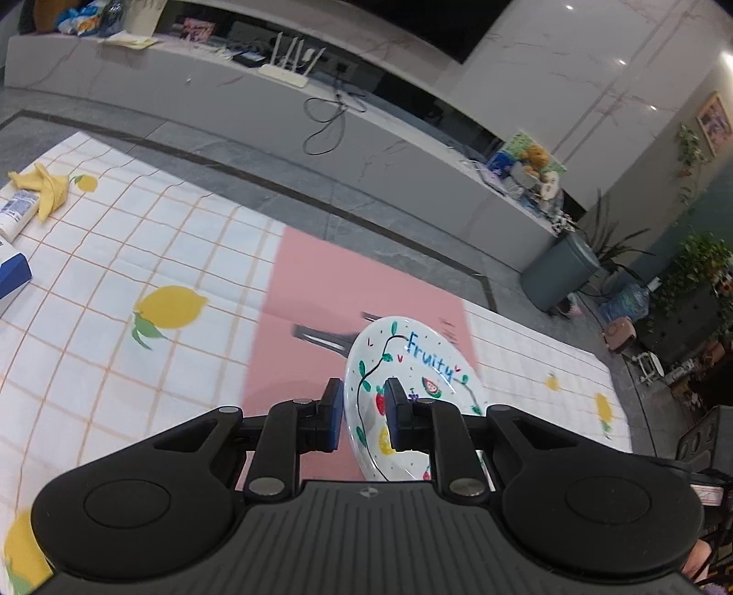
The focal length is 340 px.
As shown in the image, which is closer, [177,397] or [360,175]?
[177,397]

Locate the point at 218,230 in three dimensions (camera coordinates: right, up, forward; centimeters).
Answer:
(-17.3, 8.8, 36.9)

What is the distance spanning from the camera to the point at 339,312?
0.386 meters

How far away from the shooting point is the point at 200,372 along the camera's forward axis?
0.266 metres

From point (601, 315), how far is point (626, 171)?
1.139 meters

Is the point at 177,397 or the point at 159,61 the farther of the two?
the point at 159,61

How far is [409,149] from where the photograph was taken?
1.244 metres

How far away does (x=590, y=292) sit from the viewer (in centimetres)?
215.6

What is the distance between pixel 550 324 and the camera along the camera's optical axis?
156.5cm

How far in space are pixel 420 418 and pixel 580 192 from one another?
2.001 metres

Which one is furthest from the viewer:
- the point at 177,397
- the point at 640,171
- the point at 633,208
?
the point at 633,208

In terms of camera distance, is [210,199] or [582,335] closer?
[210,199]

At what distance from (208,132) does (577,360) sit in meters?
1.458

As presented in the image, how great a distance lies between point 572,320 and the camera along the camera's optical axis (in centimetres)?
176.2

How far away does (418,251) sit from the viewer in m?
1.318

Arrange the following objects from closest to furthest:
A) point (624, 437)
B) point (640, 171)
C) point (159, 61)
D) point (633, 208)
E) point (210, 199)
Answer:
1. point (210, 199)
2. point (624, 437)
3. point (159, 61)
4. point (640, 171)
5. point (633, 208)

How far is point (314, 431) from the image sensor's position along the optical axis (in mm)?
97

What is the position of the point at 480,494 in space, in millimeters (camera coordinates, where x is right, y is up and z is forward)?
(22, -37, 57)

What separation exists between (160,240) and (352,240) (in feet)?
2.894

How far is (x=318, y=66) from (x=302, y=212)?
2.176 feet

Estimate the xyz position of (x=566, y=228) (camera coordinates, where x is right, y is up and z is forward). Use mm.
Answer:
(1013, 392, 1494)

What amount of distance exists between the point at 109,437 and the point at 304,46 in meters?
1.442

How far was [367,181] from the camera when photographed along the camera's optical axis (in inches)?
53.24
